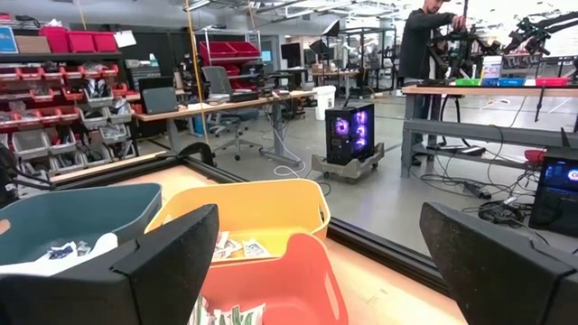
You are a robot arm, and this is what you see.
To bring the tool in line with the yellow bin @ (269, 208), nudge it left.
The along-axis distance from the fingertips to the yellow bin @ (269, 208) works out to 29.6 cm.
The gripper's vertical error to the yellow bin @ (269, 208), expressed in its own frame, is 16.4 cm down.
